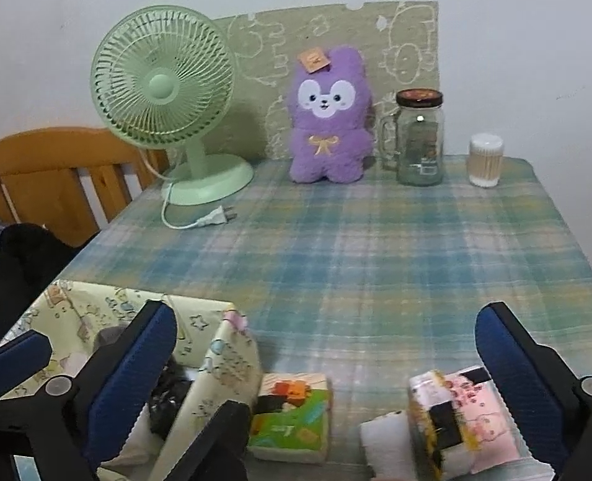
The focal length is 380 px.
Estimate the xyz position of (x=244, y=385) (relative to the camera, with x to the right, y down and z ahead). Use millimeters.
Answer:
(-38, 106, 264)

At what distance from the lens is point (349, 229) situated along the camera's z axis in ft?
1.62

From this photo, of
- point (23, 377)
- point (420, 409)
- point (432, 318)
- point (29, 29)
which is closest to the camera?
point (23, 377)

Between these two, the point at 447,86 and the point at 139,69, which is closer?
the point at 139,69

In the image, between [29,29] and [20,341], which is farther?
[29,29]

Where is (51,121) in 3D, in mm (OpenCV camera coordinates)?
(-624, -277, 789)

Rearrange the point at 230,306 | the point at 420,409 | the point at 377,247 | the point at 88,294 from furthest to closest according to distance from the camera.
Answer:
1. the point at 377,247
2. the point at 88,294
3. the point at 230,306
4. the point at 420,409

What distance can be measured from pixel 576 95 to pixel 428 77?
0.936ft

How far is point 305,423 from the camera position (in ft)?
0.83

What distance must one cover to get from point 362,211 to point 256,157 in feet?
0.96

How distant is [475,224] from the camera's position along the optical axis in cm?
45.6

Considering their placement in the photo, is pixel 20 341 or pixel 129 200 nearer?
pixel 20 341

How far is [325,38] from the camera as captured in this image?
22.58 inches

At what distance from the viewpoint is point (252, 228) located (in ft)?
1.73

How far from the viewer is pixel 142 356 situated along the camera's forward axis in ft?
0.30

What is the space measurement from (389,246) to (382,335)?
0.461 feet

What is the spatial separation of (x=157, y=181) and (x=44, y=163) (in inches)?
16.88

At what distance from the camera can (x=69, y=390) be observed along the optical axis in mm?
72

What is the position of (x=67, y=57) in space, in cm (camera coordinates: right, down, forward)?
(-53.2, -39.3, 68.3)

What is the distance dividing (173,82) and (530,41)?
0.57m

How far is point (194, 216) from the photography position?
0.58 meters

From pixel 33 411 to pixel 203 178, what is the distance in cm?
60.2

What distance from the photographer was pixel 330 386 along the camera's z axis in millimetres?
306
